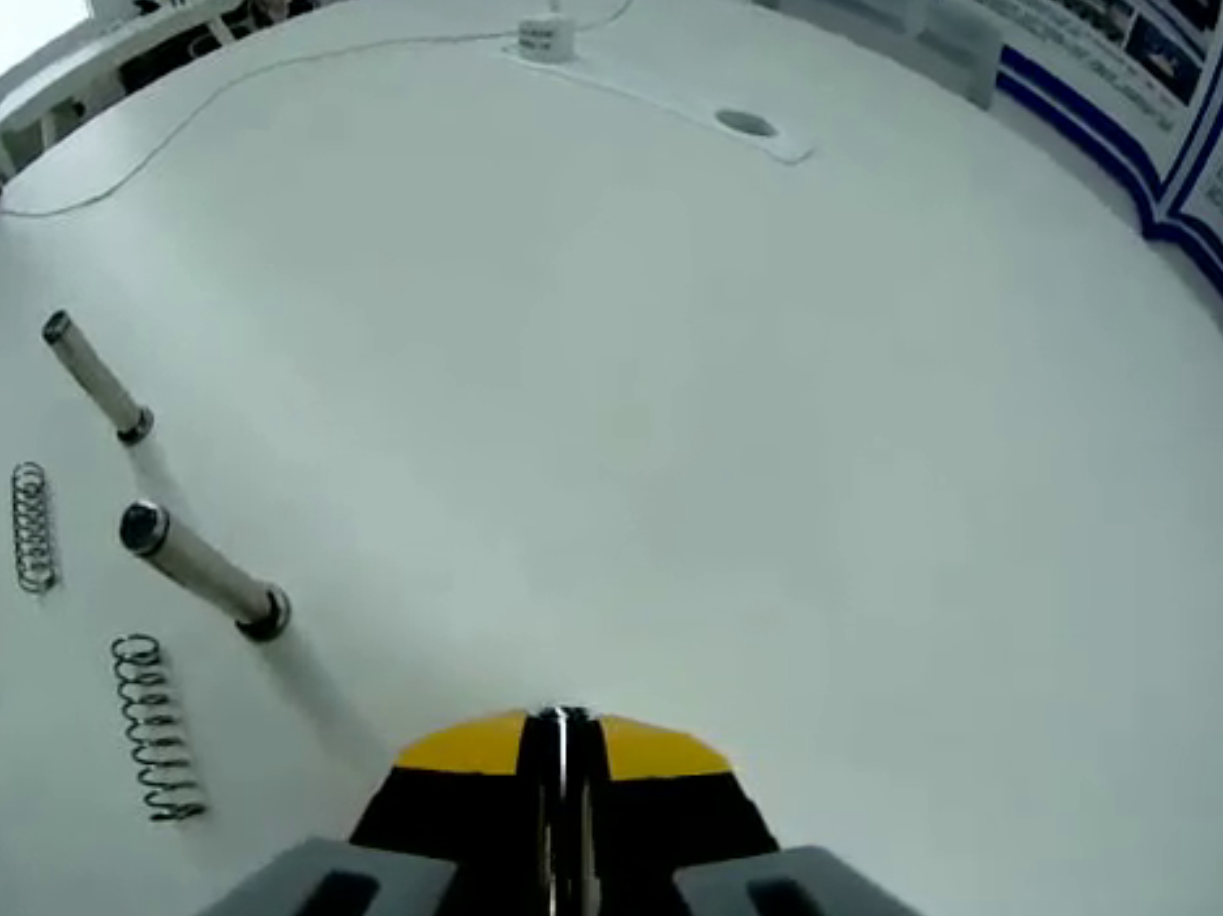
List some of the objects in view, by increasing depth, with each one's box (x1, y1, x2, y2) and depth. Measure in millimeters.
1. metal rod: [120, 501, 289, 639]; 80 mm
2. metal coil spring: [110, 634, 206, 822]; 105 mm
3. small white box: [519, 13, 576, 63]; 316 mm

